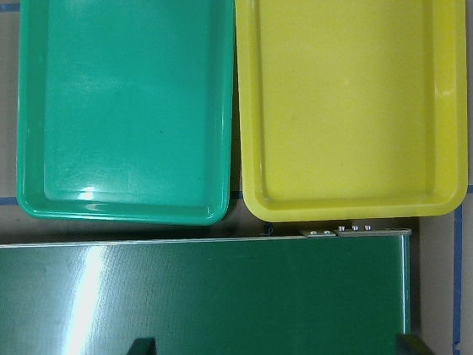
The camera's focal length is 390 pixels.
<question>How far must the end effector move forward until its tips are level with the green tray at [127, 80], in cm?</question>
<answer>Approx. 33.7 cm.</answer>
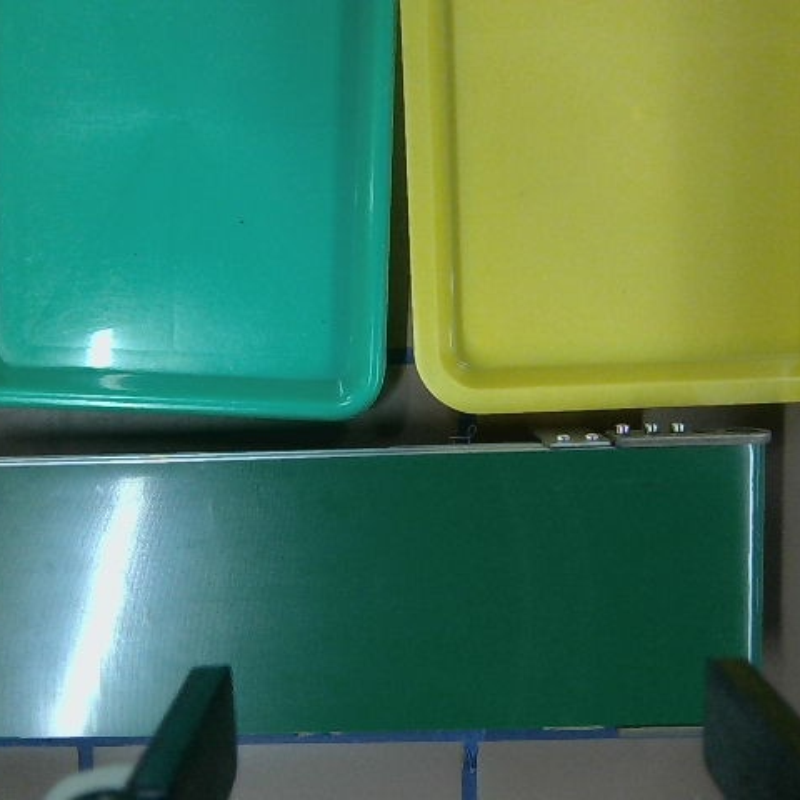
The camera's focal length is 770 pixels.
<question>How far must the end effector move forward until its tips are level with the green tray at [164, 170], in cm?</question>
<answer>Approx. 30.4 cm.</answer>
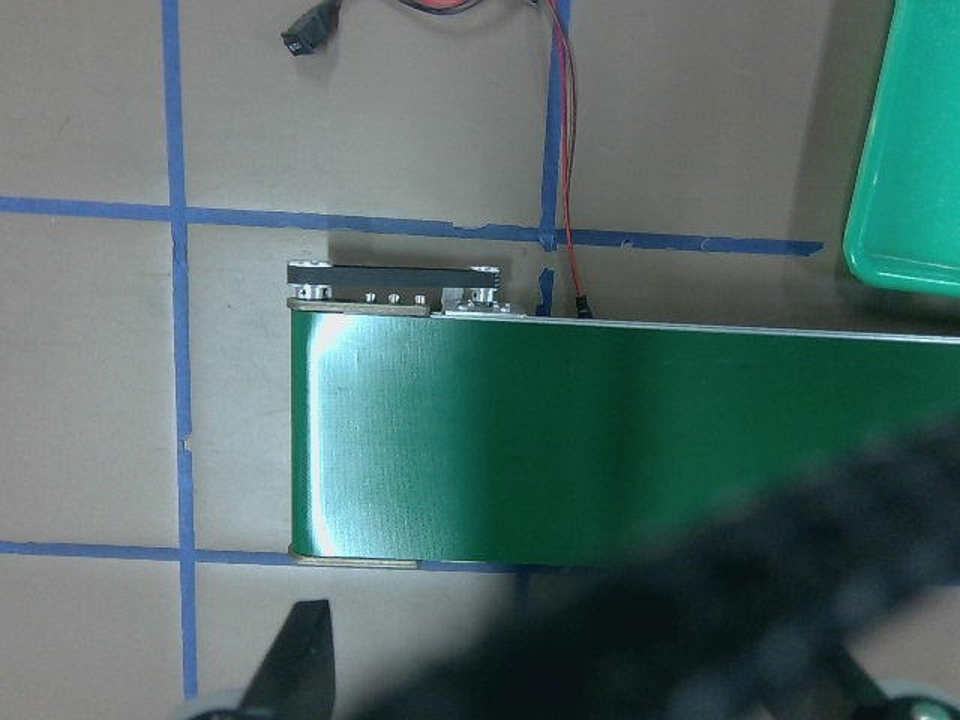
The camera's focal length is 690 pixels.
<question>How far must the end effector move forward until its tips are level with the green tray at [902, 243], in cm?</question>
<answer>Approx. 31.8 cm.</answer>
